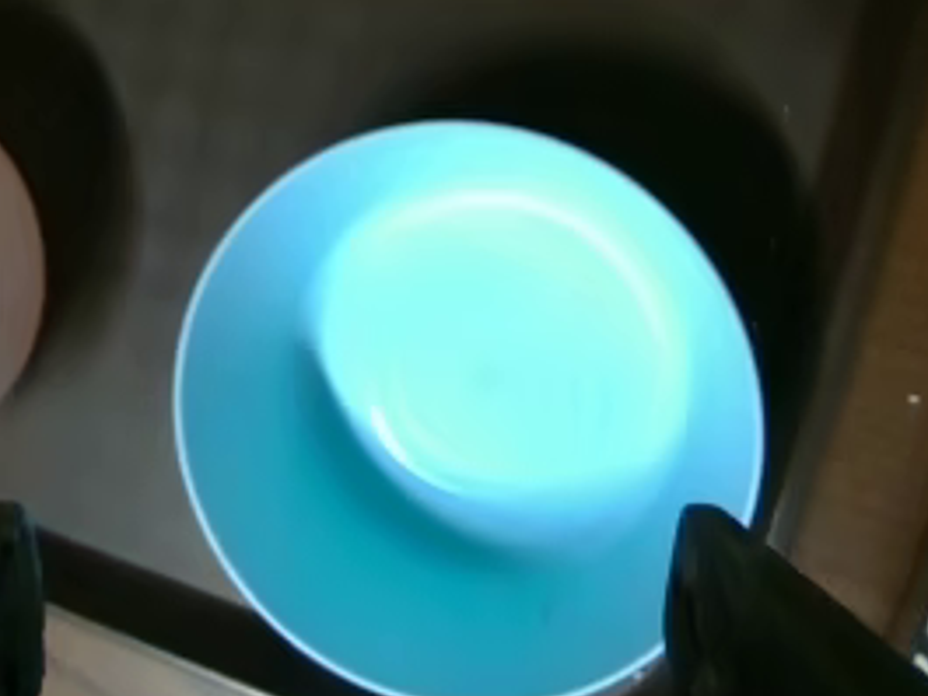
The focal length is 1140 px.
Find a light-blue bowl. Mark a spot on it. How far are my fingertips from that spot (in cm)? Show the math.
Where the fingertips would meet: at (337, 606), depth ≈ 9.5 cm
Light-blue bowl: at (471, 393), depth ≈ 26.7 cm
Forward = object depth - fingertip depth = 26.7 - 9.5 = 17.2 cm
Right of the fingertips ≈ 3.1 cm
Down from the fingertips ≈ 1.3 cm
Distance = √(forward² + right² + down²) = √(17.2² + 3.1² + 1.3²) = 17.5 cm
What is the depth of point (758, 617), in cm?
7.6
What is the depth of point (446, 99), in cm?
27.4
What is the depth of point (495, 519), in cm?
26.5
